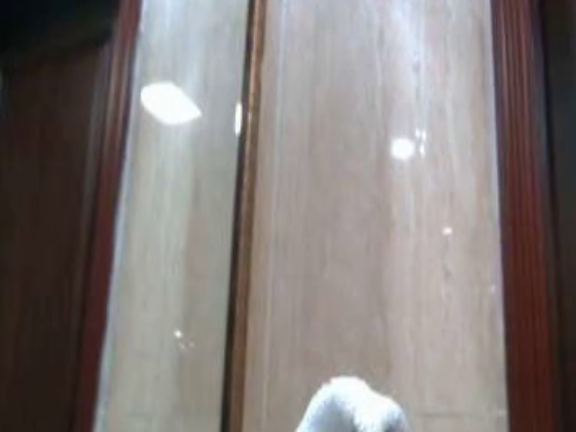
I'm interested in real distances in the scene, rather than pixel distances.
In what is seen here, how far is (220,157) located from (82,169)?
18.95 inches

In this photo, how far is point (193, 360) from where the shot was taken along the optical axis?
39.07 inches

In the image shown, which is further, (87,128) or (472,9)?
(87,128)

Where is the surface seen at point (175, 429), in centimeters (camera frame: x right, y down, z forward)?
(-20.0, 28.9, 96.3)

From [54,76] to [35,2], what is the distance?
0.164 m

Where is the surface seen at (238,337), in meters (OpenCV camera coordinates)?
(-0.073, 0.138, 0.805)

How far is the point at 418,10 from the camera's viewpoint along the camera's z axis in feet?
3.094

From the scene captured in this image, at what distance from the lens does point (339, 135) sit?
962mm

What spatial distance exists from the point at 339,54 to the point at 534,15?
13.44 inches

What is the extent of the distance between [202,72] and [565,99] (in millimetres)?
706

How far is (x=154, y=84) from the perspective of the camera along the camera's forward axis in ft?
3.970

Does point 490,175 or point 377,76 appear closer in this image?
point 490,175

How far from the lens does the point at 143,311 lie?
1074 millimetres

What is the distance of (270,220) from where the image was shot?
0.982 metres

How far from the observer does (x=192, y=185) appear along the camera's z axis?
1.104 m

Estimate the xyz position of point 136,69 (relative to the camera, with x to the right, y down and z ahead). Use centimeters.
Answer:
(-32.6, -23.8, 123.0)

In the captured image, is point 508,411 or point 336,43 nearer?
point 508,411

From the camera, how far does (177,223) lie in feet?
3.604

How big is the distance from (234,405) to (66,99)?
0.961 meters

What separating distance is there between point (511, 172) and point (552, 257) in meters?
0.112

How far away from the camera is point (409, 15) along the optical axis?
94.8 cm

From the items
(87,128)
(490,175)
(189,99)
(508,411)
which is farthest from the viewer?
(87,128)

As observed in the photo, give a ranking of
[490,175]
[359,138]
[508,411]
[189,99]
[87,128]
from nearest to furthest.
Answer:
[508,411]
[490,175]
[359,138]
[189,99]
[87,128]
